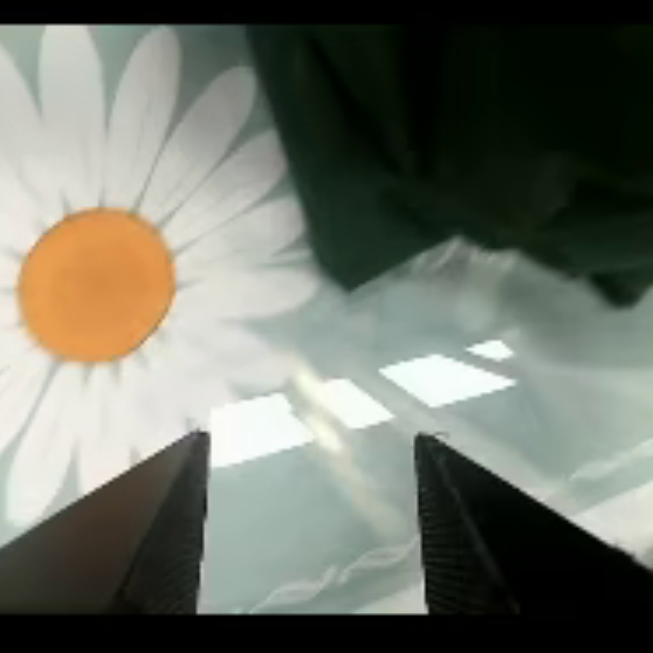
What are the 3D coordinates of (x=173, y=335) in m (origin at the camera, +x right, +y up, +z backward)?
(-0.040, -0.002, -0.221)

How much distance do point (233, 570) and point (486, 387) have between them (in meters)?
0.10

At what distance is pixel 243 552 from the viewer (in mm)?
262

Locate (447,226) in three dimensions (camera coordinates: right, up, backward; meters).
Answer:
(0.035, 0.029, -0.242)

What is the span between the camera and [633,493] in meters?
0.37

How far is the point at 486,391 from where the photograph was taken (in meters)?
0.29

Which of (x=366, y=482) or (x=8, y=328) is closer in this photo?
(x=8, y=328)

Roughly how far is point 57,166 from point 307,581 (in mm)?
161

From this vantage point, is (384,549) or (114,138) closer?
(114,138)

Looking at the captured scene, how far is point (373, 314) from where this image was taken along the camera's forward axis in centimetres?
25.4

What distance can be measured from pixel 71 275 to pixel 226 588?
116 mm

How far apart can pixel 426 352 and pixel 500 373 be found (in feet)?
0.12

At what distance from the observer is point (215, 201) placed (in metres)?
0.21

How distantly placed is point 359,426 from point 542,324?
0.08m

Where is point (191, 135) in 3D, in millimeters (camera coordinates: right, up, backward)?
(-33, 47, -206)

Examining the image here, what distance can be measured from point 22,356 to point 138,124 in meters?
0.06

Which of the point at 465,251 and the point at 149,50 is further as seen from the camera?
the point at 465,251

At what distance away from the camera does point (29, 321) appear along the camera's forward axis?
19.9cm

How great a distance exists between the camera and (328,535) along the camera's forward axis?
277 millimetres

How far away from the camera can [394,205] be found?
0.23 metres

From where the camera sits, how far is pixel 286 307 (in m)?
0.24
